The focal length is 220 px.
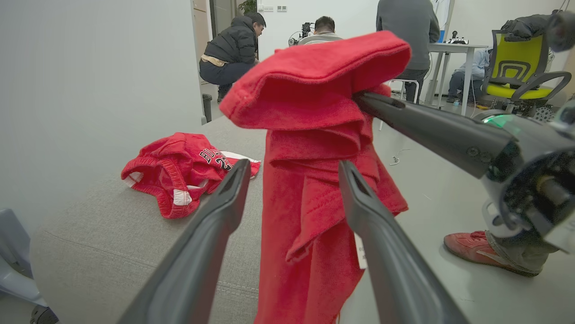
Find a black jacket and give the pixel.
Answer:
[233,50]

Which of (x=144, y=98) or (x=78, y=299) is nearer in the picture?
(x=78, y=299)

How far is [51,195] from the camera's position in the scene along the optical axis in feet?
1.994

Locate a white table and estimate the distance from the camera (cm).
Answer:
(453, 47), 180.5 cm

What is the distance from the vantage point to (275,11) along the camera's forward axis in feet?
12.135

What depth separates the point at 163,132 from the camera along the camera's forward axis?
1021 mm

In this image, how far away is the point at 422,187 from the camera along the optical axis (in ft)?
3.584

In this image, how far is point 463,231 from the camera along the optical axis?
81.0cm

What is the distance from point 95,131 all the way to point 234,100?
2.879 ft

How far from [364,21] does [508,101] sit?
236.6cm

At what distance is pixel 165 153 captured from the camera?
34.2cm

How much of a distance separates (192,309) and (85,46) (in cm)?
93.2

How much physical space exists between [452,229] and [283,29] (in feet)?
12.780

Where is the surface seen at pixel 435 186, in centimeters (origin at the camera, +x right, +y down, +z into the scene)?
(75.3, 16.0, 111.2)

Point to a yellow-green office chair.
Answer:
(521, 63)

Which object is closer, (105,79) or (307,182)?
(307,182)

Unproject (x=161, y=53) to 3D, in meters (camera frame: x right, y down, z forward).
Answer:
(-0.560, -0.449, 0.958)

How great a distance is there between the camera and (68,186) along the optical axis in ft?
2.137

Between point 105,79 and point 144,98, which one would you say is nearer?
point 105,79

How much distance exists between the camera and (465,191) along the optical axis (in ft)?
3.524

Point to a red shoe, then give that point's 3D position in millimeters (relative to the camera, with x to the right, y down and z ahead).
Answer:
(476, 252), at (589, 305, 665)
